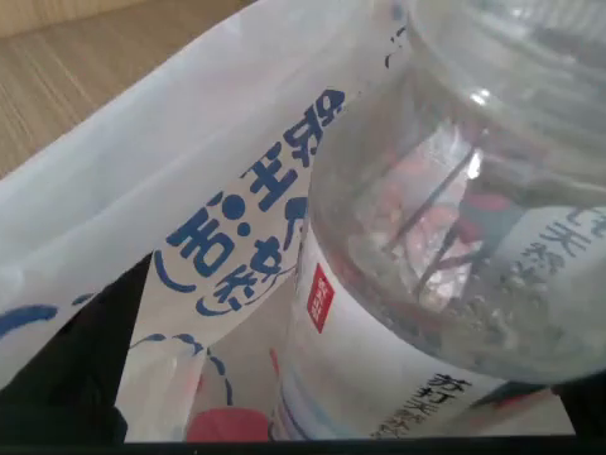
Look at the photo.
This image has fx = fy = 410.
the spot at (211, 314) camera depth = 6.7 in
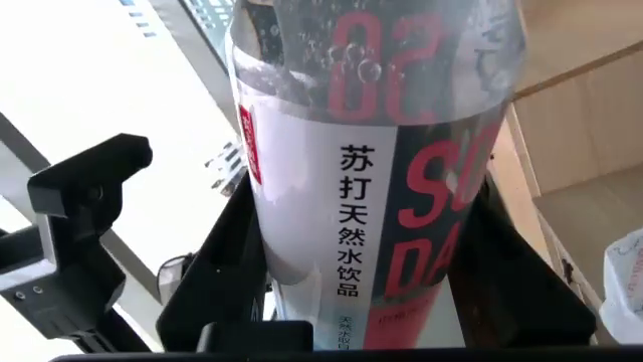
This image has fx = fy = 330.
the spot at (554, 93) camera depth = 25.4 in
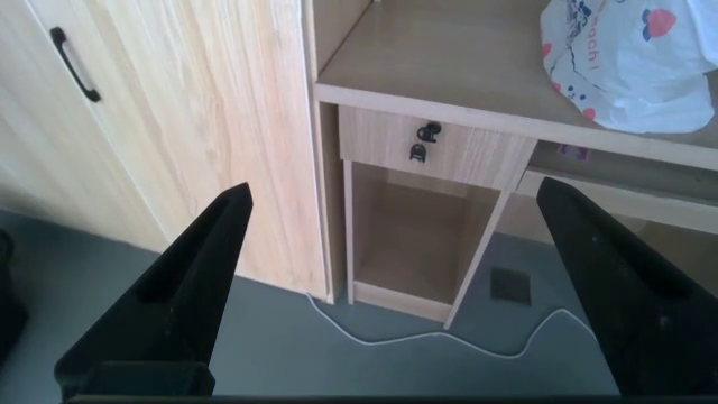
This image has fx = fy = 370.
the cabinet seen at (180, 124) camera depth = 24.3 in
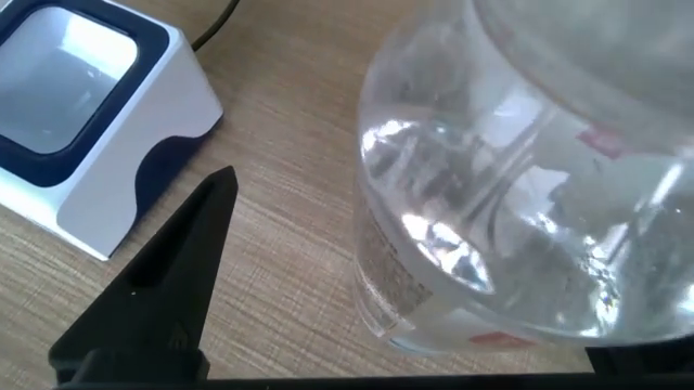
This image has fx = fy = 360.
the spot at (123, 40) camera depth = 7.6 in
